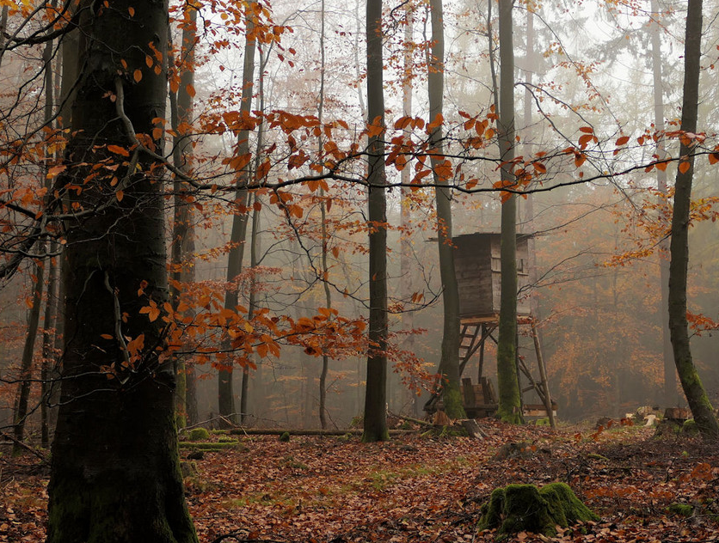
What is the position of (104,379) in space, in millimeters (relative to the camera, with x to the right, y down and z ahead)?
(-1480, 628, 4233)

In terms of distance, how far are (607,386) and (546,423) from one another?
14276 mm

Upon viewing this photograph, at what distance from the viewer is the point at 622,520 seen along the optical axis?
6.02m

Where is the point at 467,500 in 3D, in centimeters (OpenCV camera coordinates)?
(108, 228, 709)

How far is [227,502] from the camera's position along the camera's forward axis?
8.41 meters

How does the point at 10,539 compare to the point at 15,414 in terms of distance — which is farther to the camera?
the point at 15,414

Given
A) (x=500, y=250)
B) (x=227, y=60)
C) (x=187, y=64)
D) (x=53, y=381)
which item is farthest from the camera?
(x=227, y=60)

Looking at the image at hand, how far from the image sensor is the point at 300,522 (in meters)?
7.17

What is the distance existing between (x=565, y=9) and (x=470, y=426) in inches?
585

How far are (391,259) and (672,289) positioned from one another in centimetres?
2263

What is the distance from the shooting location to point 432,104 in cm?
1625

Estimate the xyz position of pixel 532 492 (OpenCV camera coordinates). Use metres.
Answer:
(1.46, 1.85, 5.93)

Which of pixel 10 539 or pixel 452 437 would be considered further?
pixel 452 437

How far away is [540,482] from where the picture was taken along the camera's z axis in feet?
25.4

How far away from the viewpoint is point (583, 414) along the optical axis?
30.7 m

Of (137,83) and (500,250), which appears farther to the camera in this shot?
(500,250)

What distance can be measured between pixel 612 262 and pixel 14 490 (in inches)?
371

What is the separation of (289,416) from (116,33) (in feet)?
97.8

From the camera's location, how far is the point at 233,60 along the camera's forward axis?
27339 millimetres

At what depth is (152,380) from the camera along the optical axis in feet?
14.2

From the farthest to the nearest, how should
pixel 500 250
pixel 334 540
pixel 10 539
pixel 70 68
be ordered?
pixel 500 250 → pixel 70 68 → pixel 10 539 → pixel 334 540

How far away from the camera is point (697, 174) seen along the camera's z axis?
27.7 meters

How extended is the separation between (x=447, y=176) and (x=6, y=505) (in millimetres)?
6614
